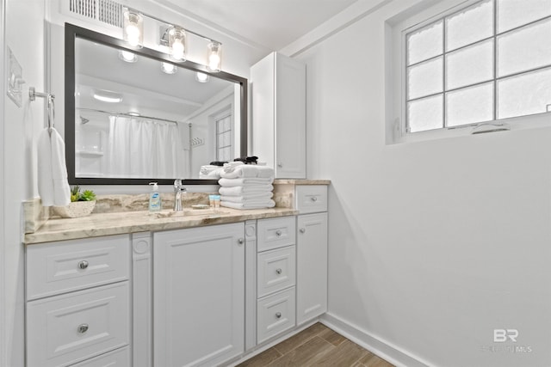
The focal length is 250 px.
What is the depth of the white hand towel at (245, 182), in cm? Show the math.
Endpoints: (218, 182), (272, 182)
True size ≈ 38.2 cm
Apparent size = 272 - 218 = 54 px
Depth = focal length × true size / apparent size = 250 × 38.2 / 54 = 176.9 cm
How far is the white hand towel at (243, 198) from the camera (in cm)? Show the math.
Endpoints: (220, 199), (272, 196)
True size ≈ 36.7 cm
Apparent size = √((272 - 220)² + (199 - 196)²) = 52 px
Depth = focal length × true size / apparent size = 250 × 36.7 / 52 = 176.4 cm
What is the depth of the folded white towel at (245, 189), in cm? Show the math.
Endpoints: (218, 191), (273, 188)
True size ≈ 38.3 cm
Apparent size = √((273 - 218)² + (191 - 188)²) = 55 px
Depth = focal length × true size / apparent size = 250 × 38.3 / 55 = 174.1 cm
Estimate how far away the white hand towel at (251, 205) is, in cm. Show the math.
Endpoints: (220, 205), (275, 204)
True size ≈ 38.8 cm
Apparent size = √((275 - 220)² + (205 - 204)²) = 55 px
Depth = focal length × true size / apparent size = 250 × 38.8 / 55 = 176.4 cm
